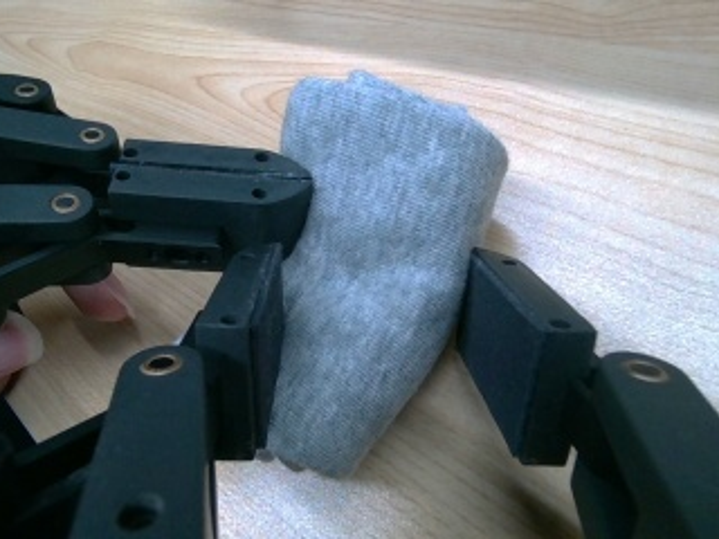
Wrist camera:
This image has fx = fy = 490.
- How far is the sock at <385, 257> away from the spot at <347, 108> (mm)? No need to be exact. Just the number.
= 29
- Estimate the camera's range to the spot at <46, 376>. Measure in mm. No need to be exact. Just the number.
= 153
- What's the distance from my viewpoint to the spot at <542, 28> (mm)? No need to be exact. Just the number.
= 151
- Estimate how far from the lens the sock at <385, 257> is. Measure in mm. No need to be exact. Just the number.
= 97
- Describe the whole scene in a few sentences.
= A bundle of grey knit fabric lies on a light wood-grain surface, with a black gripper jaw on either side of it near the bottom of the view. Another black jointed gripper reaches in from the left and touches the fabric. Some fingertips are partly visible at the left edge, and bright light falls on the surface at the right.
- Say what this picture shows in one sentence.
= Black gripper jaws surround a folded grey piece of knit fabric, possibly a sock, on a wood-grain surface.
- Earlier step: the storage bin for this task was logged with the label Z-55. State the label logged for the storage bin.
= Z-55
